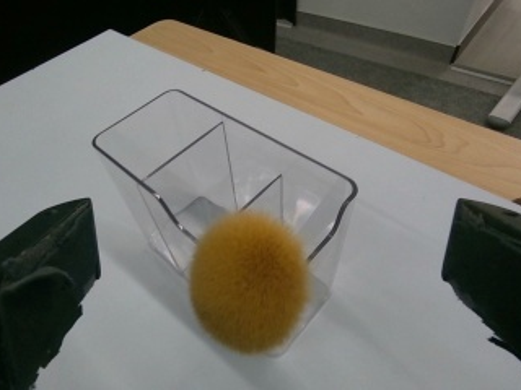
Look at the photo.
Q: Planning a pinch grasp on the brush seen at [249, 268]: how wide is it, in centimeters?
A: Around 2.5 cm
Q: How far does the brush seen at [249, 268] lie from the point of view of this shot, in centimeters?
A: Around 7.3 cm
